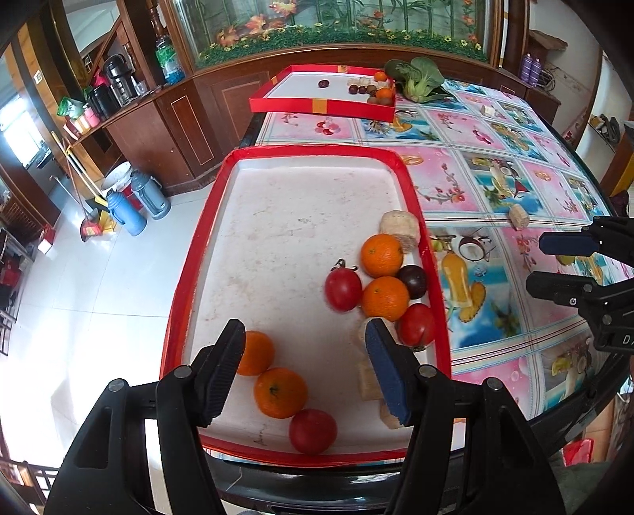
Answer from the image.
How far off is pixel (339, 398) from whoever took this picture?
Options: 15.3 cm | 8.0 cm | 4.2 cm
15.3 cm
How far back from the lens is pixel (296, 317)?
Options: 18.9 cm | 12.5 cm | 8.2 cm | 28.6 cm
18.9 cm
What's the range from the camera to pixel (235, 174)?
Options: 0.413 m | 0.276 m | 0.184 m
0.276 m
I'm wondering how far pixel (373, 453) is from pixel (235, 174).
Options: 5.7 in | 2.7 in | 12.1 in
12.1 in
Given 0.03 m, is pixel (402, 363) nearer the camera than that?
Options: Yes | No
No
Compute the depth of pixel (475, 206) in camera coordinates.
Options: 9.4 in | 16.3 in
9.4 in
